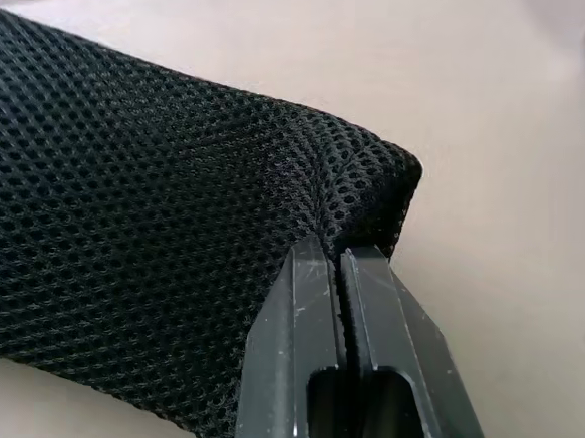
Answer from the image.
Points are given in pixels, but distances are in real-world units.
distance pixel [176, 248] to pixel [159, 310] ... 1.6 centimetres
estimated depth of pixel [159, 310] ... 9.0 centimetres
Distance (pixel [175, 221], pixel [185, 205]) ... 0.5 centimetres
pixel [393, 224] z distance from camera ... 9.2 centimetres
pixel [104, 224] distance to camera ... 9.5 centimetres
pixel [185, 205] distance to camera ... 10.1 centimetres
